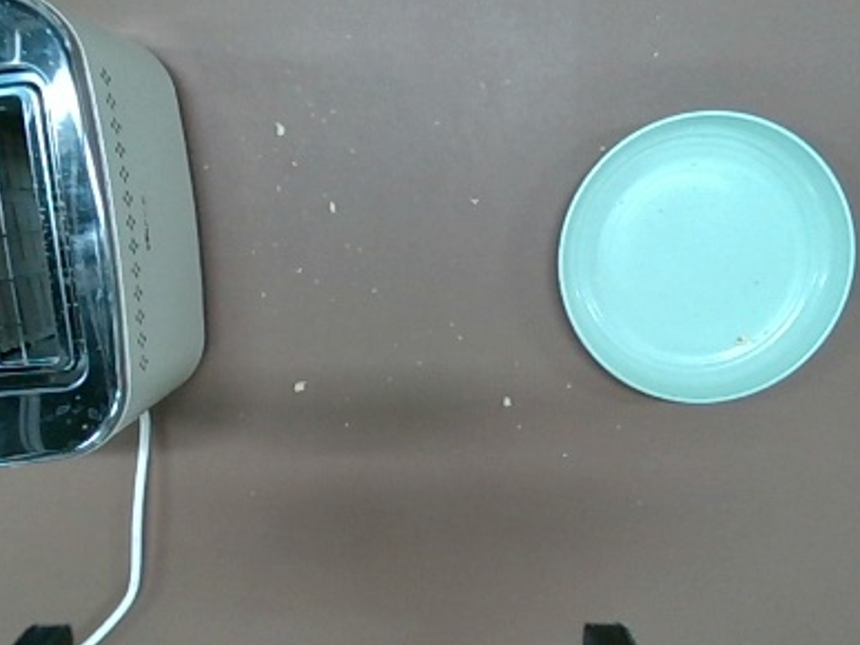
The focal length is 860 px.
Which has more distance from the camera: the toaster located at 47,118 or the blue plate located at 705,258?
the blue plate
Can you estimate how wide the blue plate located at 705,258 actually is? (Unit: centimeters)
about 19.8cm
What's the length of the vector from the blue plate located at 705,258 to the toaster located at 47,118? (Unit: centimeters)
about 42.8cm
